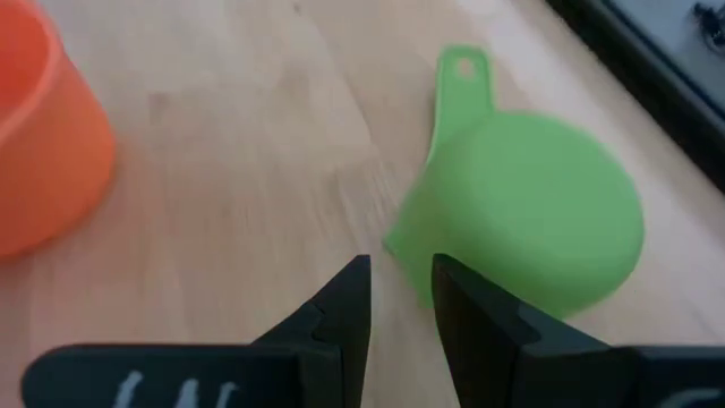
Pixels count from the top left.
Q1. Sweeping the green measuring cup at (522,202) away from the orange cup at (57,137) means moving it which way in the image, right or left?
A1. Right

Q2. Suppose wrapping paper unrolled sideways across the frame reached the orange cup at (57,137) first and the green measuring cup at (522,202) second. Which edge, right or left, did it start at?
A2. Left

